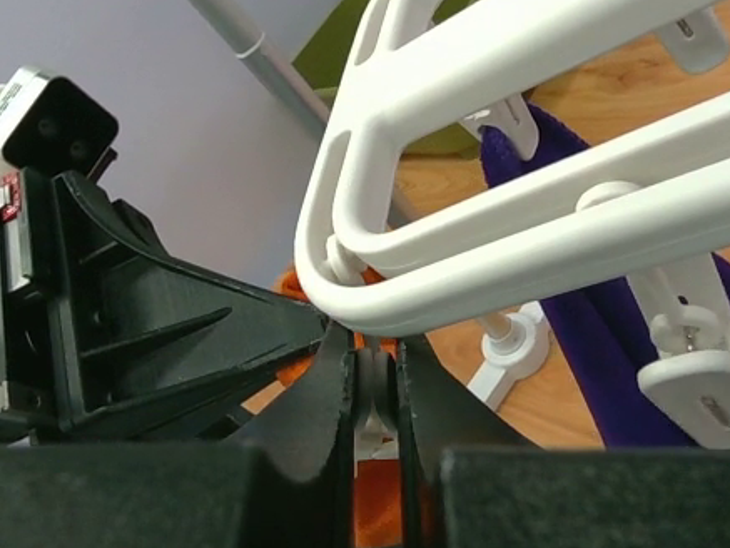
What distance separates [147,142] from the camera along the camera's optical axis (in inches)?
35.67

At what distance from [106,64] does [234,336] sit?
0.778 meters

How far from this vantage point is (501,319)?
1.924ft

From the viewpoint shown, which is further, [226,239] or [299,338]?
[226,239]

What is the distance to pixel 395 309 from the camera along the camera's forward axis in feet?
0.378

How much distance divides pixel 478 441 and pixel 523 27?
79 mm

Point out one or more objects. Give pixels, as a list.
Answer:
- clip (373, 376)
- hanger (662, 206)

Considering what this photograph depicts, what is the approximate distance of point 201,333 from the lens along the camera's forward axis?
212mm

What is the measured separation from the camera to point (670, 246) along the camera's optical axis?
0.299 feet

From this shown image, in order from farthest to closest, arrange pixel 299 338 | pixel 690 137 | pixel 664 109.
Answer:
pixel 664 109
pixel 299 338
pixel 690 137

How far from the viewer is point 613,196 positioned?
9.4cm

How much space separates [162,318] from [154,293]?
0.034 ft

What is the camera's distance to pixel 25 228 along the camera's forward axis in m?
0.219

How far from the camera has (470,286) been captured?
0.107 meters

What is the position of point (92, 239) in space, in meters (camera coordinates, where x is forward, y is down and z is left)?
(0.234, -0.012, 0.098)

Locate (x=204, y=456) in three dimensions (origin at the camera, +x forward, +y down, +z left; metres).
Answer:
(0.034, 0.009, 0.008)

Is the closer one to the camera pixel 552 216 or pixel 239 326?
pixel 552 216
